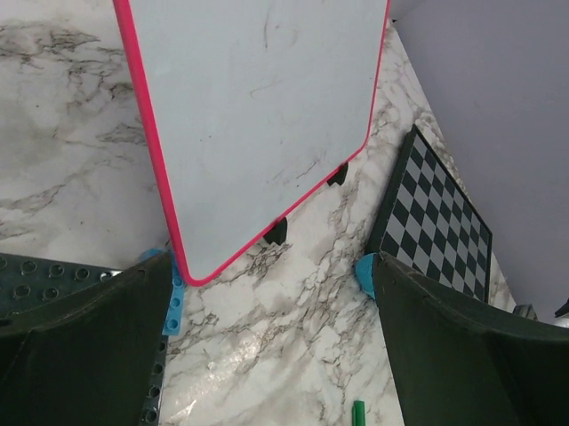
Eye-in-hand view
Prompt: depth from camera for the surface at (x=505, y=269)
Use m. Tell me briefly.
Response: From the viewpoint of this photo, the surface at (x=505, y=269) is 0.826 meters away.

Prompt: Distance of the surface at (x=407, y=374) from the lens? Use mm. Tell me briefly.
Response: The surface at (x=407, y=374) has a depth from the camera of 106 millimeters.

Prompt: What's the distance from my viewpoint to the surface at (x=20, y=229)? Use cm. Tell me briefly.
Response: Measured from the camera, the surface at (x=20, y=229) is 24.4 centimeters away.

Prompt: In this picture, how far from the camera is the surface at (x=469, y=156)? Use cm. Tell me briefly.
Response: Seen from the camera, the surface at (x=469, y=156) lies at a depth of 80.1 centimeters.

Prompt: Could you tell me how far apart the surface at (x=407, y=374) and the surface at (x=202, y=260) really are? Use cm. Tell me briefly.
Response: The estimated distance from the surface at (x=202, y=260) to the surface at (x=407, y=374) is 20.2 centimeters.

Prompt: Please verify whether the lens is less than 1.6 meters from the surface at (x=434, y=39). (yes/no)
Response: yes

